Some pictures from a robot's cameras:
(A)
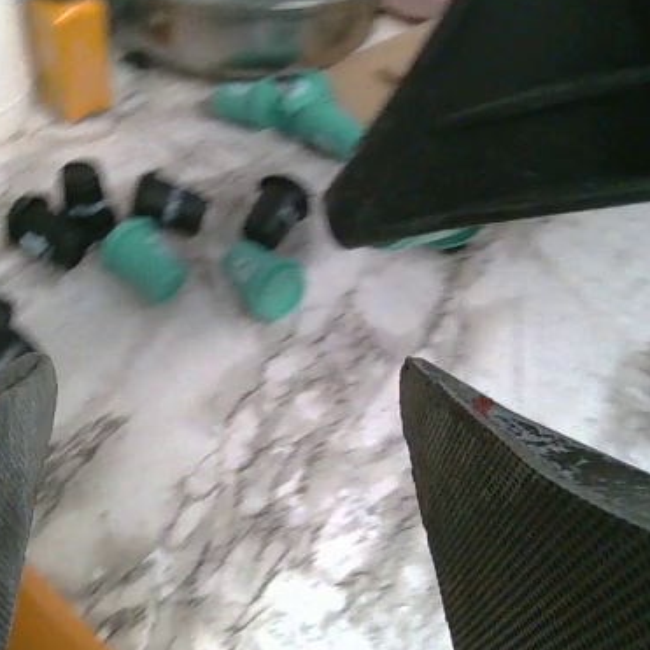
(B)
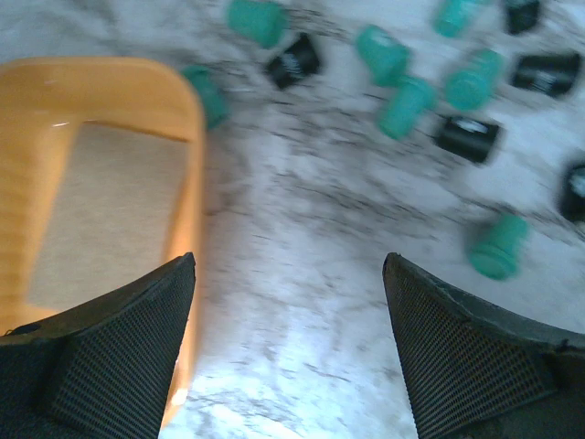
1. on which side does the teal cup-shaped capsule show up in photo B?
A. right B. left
A. right
